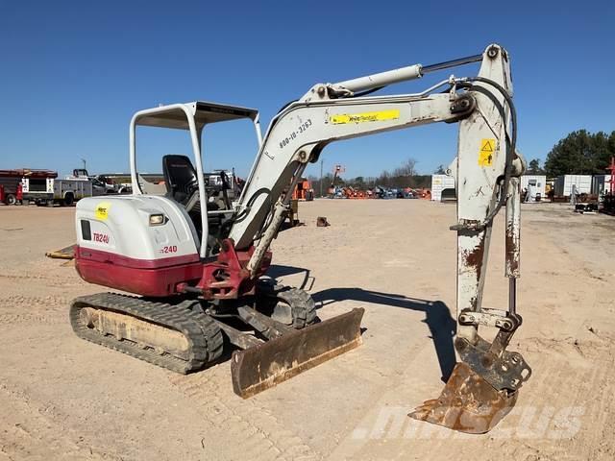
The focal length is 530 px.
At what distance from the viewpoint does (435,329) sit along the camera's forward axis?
22.1 feet

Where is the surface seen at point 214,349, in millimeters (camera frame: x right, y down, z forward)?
(-894, 1144, 5137)

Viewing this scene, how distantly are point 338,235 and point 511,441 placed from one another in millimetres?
13982

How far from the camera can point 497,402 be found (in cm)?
394

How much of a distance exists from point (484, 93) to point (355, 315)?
2.84 metres

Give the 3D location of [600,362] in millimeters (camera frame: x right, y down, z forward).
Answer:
(3037, 1371, 5531)

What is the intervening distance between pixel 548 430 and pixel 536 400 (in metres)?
0.54

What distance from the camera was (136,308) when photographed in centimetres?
559

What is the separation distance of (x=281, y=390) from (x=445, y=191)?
7.45 feet

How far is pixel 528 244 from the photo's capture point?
15.8m

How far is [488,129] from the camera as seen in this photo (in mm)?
4070

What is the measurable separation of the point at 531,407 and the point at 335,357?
199 centimetres

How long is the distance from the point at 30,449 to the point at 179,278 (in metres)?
2.22

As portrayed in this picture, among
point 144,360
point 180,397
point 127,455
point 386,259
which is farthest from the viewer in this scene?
point 386,259

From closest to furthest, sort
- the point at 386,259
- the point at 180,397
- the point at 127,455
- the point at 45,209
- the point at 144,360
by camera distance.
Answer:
1. the point at 127,455
2. the point at 180,397
3. the point at 144,360
4. the point at 386,259
5. the point at 45,209

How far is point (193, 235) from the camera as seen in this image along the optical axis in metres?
5.76

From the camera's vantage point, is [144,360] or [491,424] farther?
[144,360]

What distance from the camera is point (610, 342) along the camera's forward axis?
6.25 metres

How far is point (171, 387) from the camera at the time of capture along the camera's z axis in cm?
487

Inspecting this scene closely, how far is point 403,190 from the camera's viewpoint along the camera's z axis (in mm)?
70062

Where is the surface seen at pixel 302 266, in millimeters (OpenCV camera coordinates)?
(-115, 787, 11633)

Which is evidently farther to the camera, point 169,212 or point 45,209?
point 45,209

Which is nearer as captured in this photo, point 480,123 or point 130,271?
point 480,123
